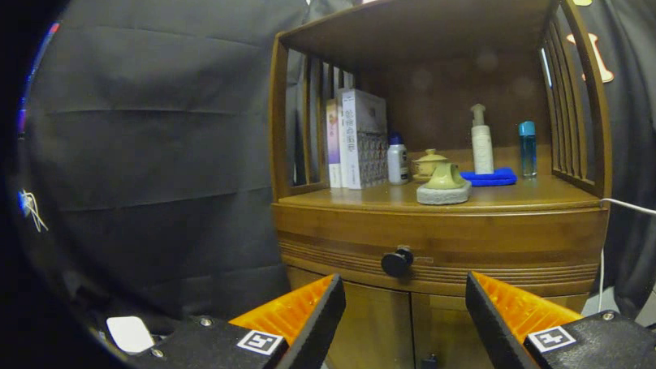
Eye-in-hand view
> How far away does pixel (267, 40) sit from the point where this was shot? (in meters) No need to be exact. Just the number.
1.20
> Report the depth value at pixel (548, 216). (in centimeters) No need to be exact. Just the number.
24
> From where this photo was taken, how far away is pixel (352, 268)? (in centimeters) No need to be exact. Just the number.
42
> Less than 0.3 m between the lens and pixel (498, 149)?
no
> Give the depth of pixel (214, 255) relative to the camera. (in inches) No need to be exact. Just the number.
39
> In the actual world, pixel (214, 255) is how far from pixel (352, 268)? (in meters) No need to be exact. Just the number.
0.80
